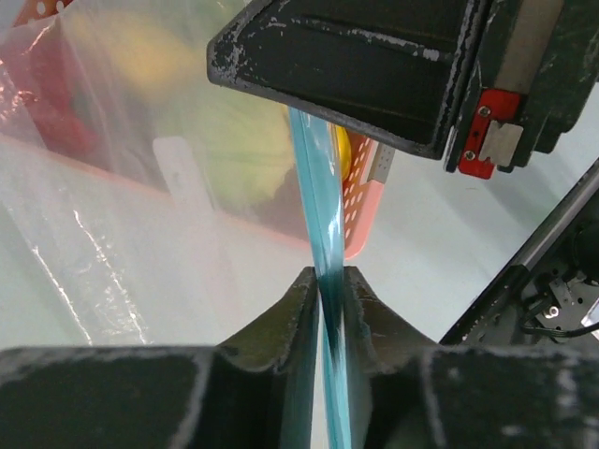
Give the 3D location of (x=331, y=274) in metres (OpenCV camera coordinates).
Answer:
(0.011, 0.016, 0.130)

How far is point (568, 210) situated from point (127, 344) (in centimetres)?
43.9

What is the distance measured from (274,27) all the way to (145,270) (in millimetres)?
269

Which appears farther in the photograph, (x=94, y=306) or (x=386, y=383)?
(x=94, y=306)

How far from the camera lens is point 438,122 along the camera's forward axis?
0.328 feet

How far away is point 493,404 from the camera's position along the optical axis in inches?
1.17

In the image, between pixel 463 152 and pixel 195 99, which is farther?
pixel 195 99

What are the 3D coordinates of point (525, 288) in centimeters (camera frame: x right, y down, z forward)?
(22.2, 6.3, 37.6)

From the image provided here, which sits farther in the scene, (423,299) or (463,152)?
(423,299)

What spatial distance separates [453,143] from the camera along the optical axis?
90mm

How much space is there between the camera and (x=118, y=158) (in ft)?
1.138

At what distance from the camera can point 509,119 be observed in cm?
8.4

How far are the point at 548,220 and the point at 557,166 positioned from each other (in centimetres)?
6.3

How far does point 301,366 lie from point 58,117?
0.344 meters

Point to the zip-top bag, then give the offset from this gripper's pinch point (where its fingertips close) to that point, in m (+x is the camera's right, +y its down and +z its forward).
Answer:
[103, 215], offset (-0.170, -0.026, 0.192)

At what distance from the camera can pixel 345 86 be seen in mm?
114

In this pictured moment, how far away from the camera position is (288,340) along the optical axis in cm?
8.2

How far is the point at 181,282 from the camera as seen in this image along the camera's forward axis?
0.342 meters
